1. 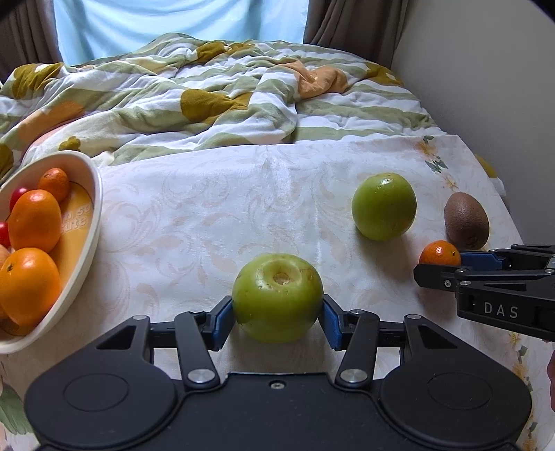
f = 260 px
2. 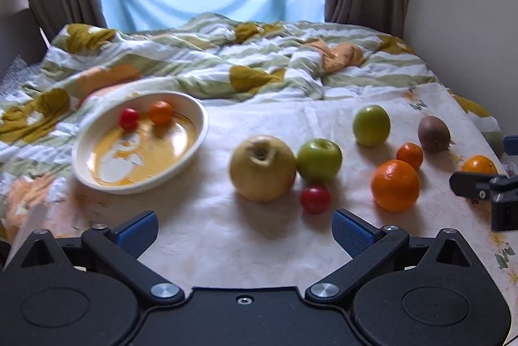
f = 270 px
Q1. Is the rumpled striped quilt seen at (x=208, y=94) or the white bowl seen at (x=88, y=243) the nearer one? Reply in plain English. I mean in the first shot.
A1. I'd say the white bowl.

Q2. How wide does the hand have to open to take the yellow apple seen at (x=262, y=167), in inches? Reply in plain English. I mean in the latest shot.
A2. About 2.6 inches.

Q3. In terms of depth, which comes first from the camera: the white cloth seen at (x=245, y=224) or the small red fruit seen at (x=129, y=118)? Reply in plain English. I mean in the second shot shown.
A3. The closer one is the white cloth.

